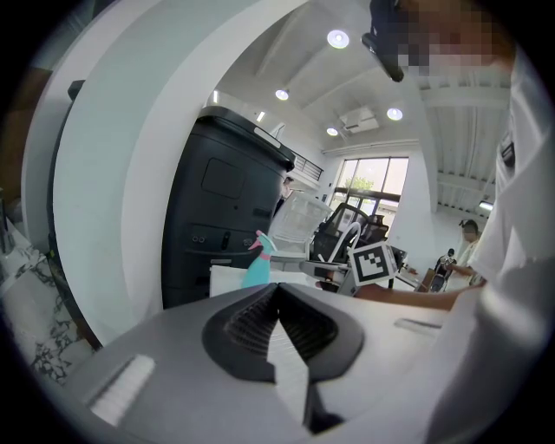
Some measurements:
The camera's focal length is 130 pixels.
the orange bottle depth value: can't see any orange bottle
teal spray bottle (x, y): (257, 265)
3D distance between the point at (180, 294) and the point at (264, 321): 63 cm
